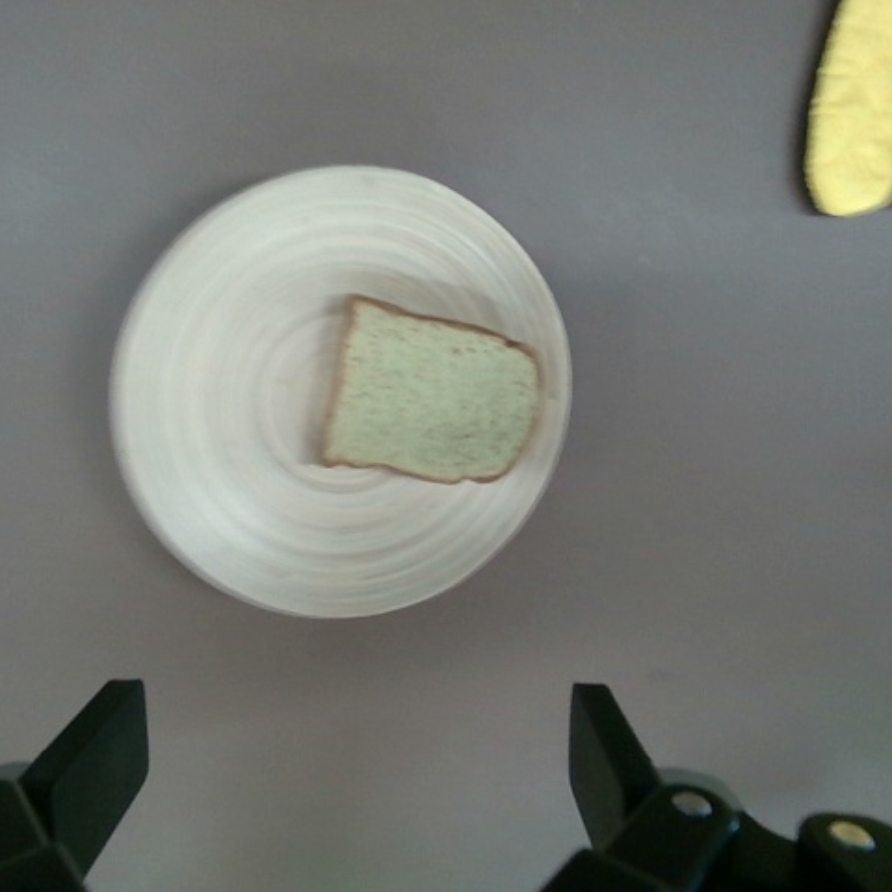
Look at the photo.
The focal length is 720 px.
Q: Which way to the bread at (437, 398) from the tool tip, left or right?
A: right
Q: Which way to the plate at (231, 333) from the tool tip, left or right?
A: left
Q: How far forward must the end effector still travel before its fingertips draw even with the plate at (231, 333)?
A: about 30.1 cm
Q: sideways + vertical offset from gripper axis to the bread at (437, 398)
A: 3.3 cm to the right, then 7.1 cm up
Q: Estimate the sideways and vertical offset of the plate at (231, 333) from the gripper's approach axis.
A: 9.9 cm to the left, then 11.2 cm up
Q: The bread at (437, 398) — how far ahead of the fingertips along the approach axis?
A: about 33.0 cm
